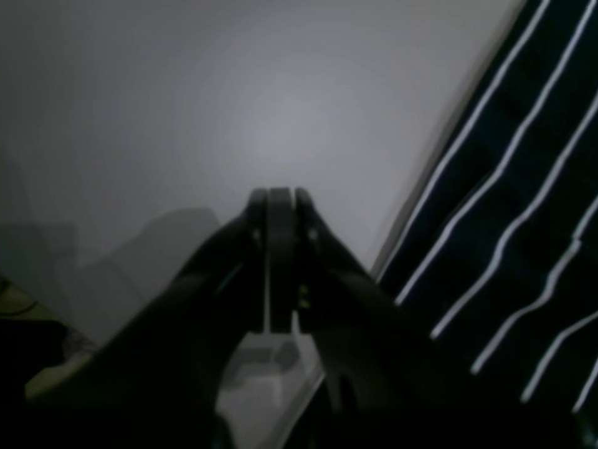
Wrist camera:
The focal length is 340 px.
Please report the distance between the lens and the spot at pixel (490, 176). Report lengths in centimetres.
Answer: 18.7 cm
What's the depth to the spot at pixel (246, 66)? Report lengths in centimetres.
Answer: 16.3 cm
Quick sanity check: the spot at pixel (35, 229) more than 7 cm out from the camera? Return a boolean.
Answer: true
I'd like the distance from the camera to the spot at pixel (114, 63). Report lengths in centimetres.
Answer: 15.2 cm
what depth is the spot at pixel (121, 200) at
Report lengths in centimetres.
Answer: 15.0 cm
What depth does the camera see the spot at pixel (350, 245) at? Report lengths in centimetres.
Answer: 16.8 cm
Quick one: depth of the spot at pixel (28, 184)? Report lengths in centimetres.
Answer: 14.4 cm
